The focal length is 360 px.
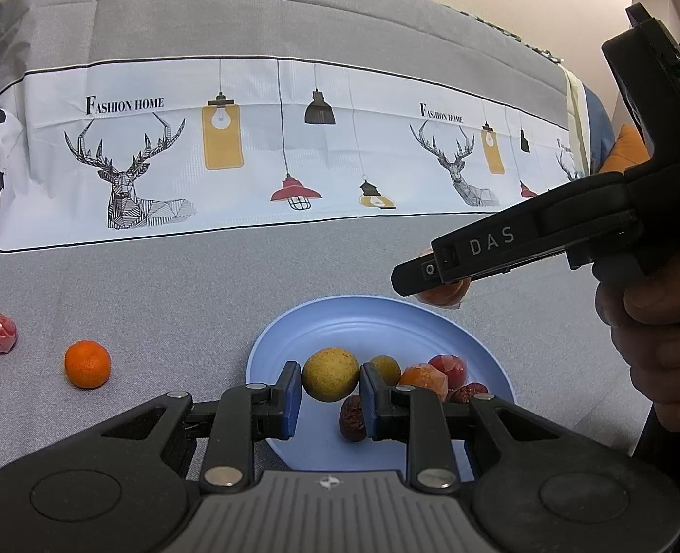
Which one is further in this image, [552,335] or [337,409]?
[552,335]

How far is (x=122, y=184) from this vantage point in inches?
17.11

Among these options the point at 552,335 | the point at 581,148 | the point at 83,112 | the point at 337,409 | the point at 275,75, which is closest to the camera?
the point at 337,409

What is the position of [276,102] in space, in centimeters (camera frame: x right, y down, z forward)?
(-10.2, -28.4, 53.8)

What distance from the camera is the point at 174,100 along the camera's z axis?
1.536 ft

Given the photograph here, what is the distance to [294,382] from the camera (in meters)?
0.12

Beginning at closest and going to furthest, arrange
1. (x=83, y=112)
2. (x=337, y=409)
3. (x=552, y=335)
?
(x=337, y=409), (x=552, y=335), (x=83, y=112)

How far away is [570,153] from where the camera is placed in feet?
3.30

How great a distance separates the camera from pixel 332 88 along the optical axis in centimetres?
58.0

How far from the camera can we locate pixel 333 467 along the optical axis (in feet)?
0.65

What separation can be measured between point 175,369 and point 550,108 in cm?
121.0

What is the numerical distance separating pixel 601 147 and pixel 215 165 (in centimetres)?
149.2

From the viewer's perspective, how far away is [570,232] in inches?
4.07

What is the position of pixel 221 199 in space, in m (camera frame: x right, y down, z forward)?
(-0.167, -0.109, 0.486)

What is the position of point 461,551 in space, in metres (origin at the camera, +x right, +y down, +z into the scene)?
(0.018, 0.041, 0.040)

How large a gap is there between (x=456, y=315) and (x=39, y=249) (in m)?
0.49

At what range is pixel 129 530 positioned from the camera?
0.129 feet

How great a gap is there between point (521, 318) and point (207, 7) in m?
0.65

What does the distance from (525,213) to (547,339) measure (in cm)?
30.4

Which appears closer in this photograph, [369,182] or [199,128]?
[199,128]

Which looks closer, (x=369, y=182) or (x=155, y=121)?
(x=155, y=121)

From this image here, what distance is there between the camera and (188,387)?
0.24m

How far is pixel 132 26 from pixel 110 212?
0.31 m
